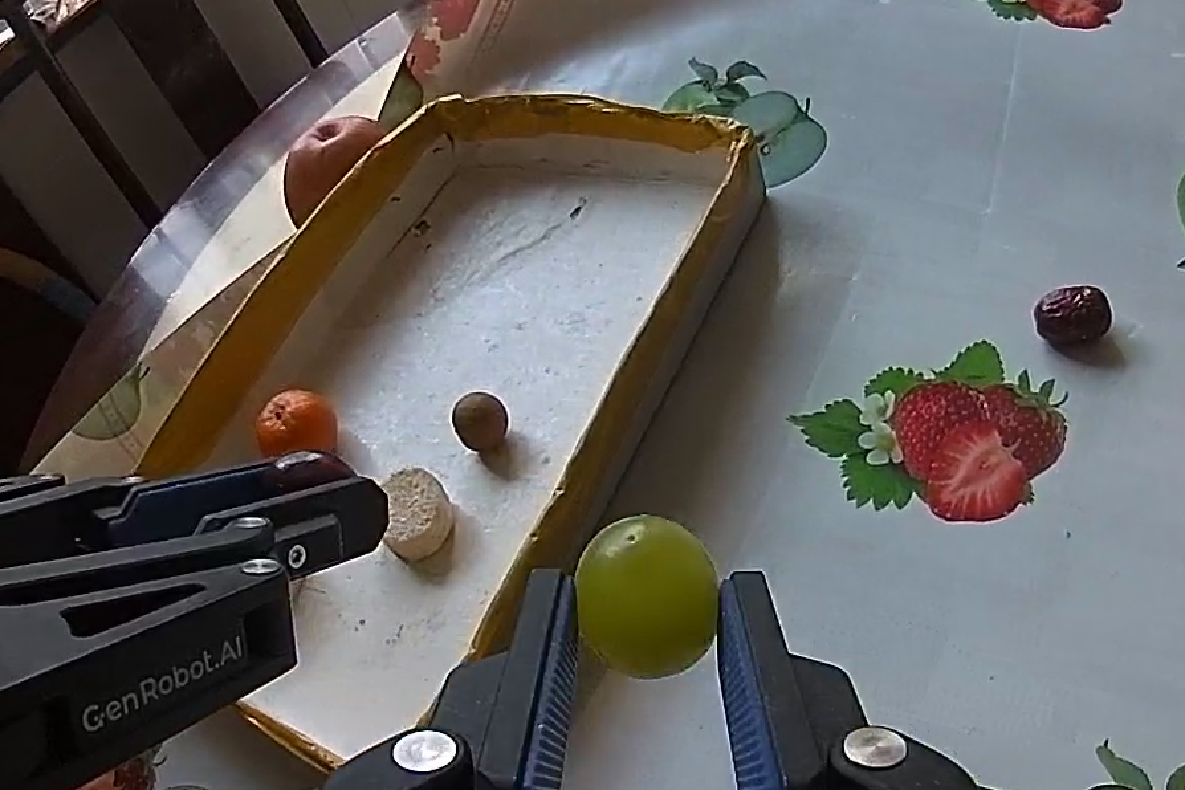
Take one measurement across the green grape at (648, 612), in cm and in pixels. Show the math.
Real size ≈ 2.6 cm
Endpoints: (648, 514), (648, 679)
Size in pixels = 679 − 514 = 165 px
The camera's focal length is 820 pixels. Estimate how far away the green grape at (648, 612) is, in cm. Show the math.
Distance from the camera = focal length × real size ÷ size in pixels = 820 × 2.6 ÷ 165 = 12.9 cm
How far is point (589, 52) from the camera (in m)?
0.447
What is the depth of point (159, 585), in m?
0.108
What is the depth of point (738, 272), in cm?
33.7
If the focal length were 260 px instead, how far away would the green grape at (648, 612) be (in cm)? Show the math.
Distance from the camera = focal length × real size ÷ size in pixels = 260 × 2.6 ÷ 165 = 4.1 cm
